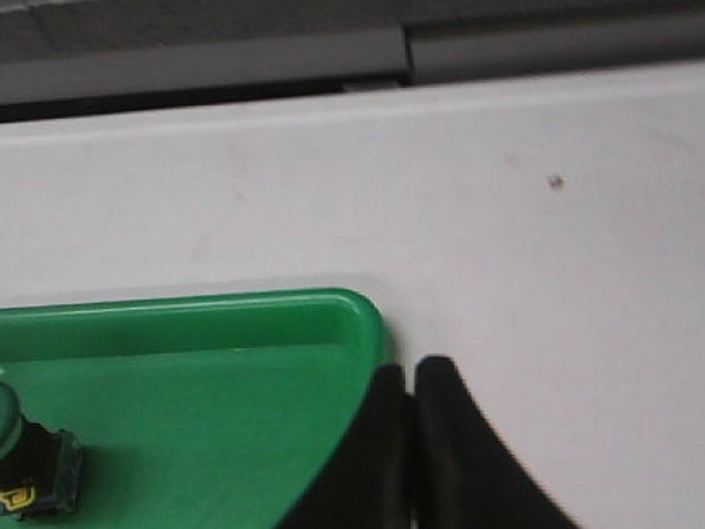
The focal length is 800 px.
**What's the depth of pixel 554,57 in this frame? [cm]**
around 52.6cm

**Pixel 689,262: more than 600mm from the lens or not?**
no

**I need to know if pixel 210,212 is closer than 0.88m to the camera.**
yes

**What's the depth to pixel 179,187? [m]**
around 0.522m

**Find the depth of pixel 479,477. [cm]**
around 8.2cm

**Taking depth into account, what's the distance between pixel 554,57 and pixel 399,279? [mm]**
around 198mm

